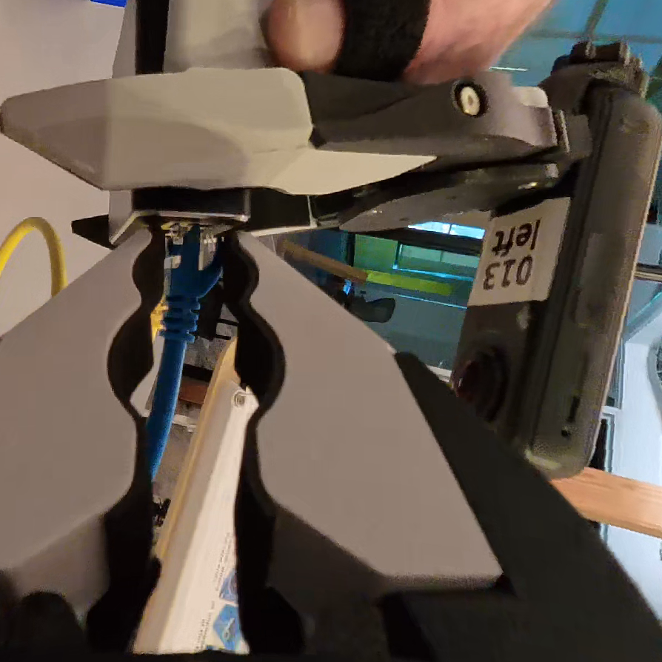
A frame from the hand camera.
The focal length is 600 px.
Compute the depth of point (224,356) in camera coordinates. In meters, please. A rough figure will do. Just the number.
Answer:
0.48
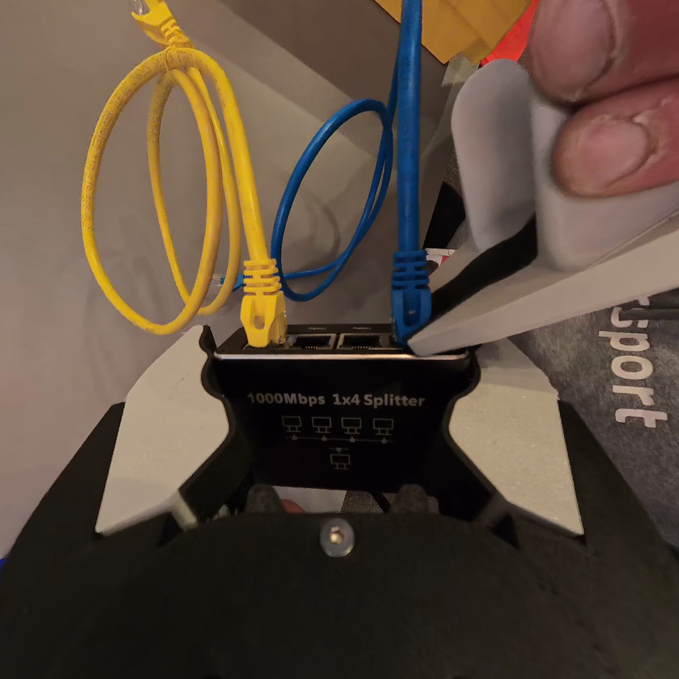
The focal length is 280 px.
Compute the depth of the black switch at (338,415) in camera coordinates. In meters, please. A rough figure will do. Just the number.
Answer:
0.10
